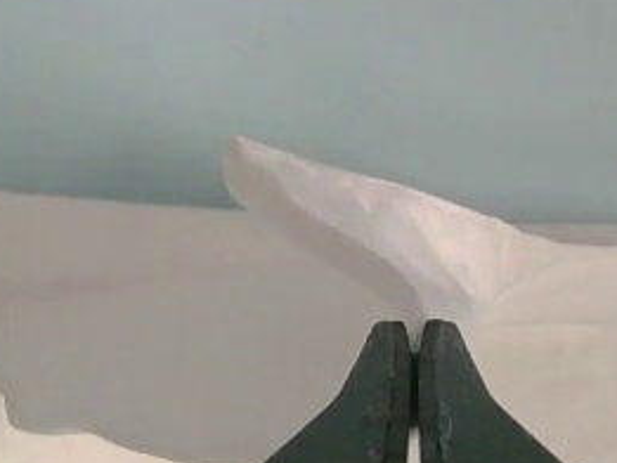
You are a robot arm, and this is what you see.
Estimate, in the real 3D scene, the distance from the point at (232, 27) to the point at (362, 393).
About 33.3 centimetres

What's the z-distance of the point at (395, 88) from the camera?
About 44.7 centimetres

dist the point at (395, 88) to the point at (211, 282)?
About 13.4 centimetres

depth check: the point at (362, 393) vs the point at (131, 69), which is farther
The point at (131, 69)

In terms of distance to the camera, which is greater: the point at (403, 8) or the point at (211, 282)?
The point at (403, 8)

